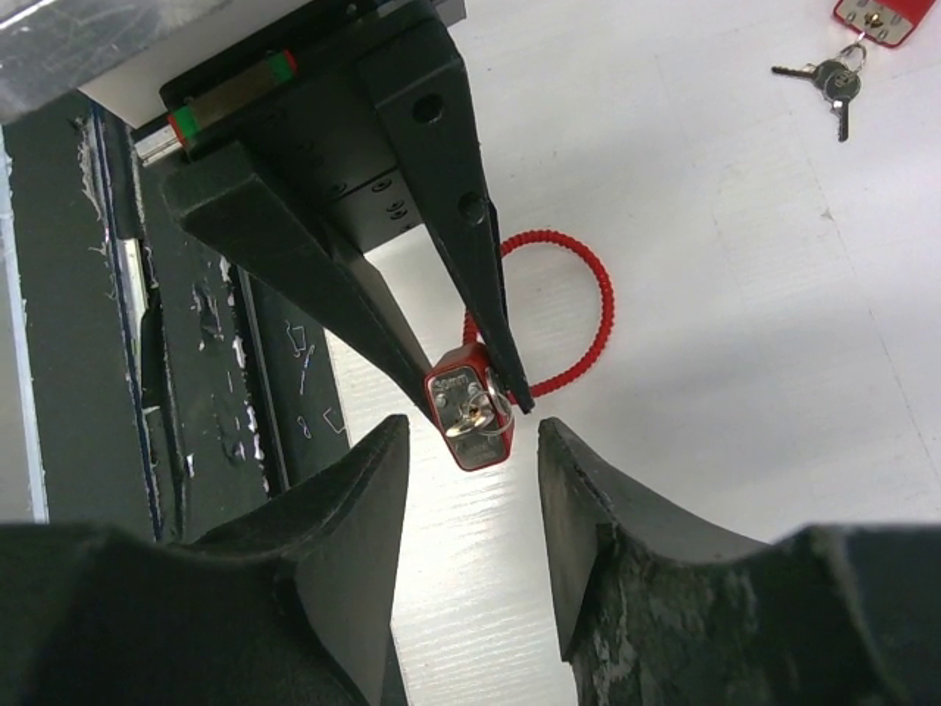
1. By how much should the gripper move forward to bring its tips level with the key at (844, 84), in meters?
About 0.179m
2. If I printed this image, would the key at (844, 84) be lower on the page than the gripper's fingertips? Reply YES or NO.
NO
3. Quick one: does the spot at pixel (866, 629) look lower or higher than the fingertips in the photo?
Lower
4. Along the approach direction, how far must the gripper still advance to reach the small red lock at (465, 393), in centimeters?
About 1.8cm
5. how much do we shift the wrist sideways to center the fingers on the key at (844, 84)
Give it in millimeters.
Right by 166mm
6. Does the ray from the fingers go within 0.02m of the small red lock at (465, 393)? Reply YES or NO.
YES
